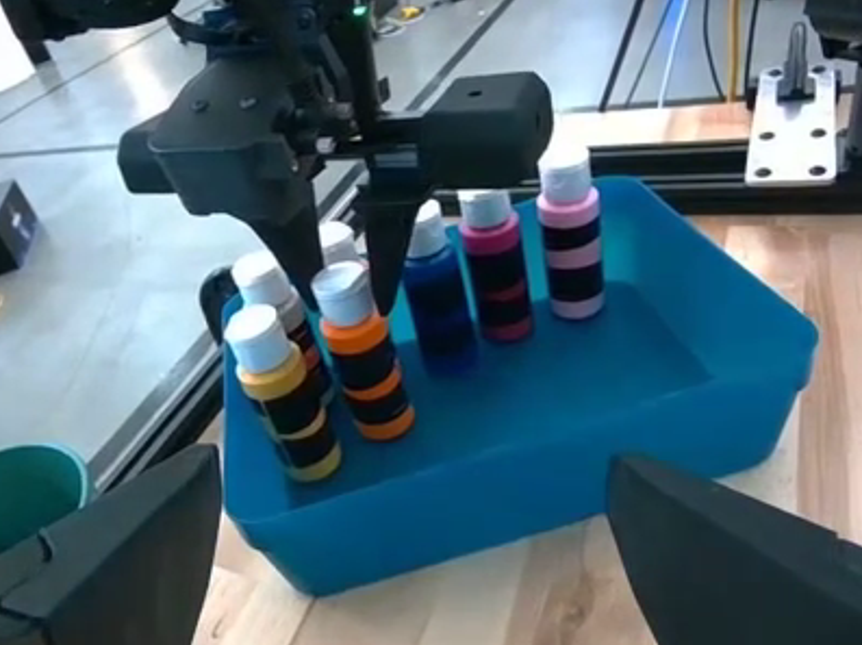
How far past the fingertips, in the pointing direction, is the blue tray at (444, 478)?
15.0 cm

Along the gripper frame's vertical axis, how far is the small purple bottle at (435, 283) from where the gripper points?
down: 4.0 cm

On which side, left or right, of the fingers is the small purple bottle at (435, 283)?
right

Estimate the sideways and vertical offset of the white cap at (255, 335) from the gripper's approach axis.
left: 5.5 cm, then down: 4.7 cm

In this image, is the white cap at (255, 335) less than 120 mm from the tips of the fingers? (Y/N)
N

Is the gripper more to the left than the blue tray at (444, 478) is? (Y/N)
Y

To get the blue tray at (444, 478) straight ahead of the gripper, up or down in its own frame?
down

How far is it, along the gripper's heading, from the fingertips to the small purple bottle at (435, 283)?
27.8 cm

